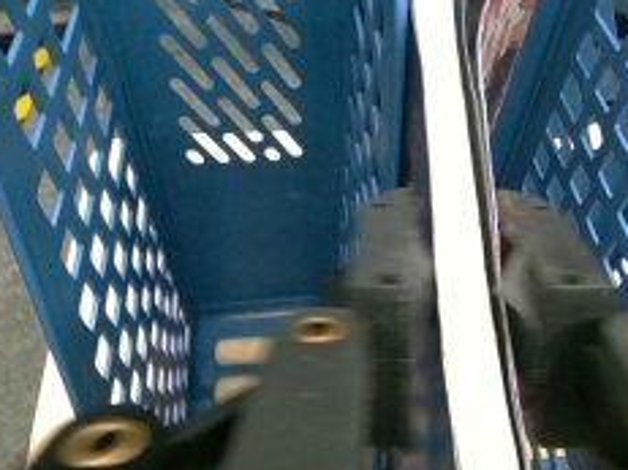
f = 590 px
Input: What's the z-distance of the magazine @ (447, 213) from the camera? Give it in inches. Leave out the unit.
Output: 3.3
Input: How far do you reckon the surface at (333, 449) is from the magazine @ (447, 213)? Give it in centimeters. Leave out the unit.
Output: 4.0
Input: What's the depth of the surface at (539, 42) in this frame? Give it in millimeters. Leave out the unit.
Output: 213
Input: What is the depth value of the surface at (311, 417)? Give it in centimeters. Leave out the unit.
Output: 6.0
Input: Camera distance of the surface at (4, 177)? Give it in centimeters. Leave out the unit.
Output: 13.5
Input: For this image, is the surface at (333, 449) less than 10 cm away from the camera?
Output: yep
